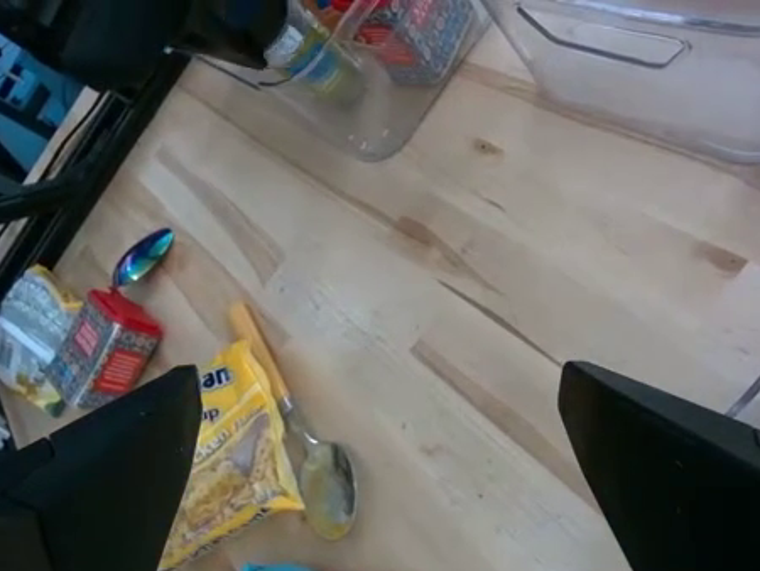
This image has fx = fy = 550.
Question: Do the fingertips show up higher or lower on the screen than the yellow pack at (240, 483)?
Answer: higher

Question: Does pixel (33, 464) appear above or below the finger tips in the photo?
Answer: below

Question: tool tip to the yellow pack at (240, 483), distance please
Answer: about 0.233 m

